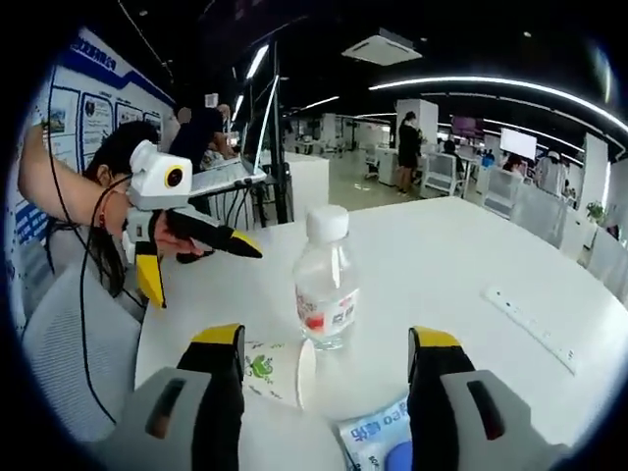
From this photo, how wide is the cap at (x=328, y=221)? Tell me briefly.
Side to side, the width of the cap at (x=328, y=221) is about 1.2 in.
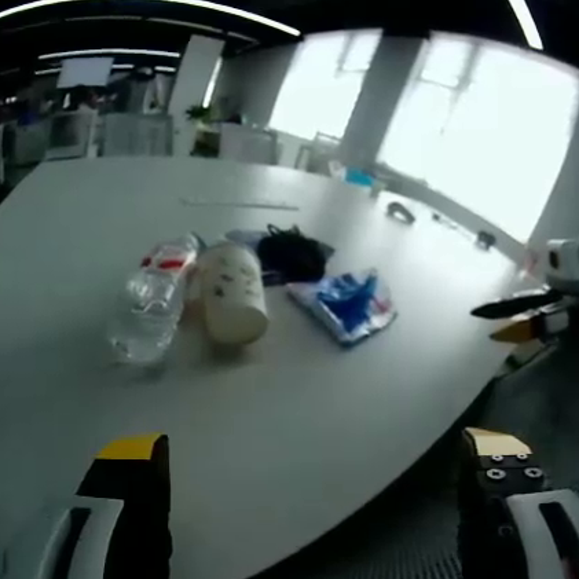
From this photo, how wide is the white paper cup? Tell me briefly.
Side to side, the width of the white paper cup is about 2.2 in.
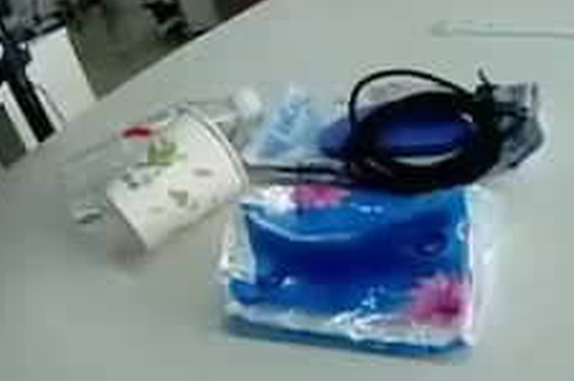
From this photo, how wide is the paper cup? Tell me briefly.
Side to side, the width of the paper cup is about 3.3 in.
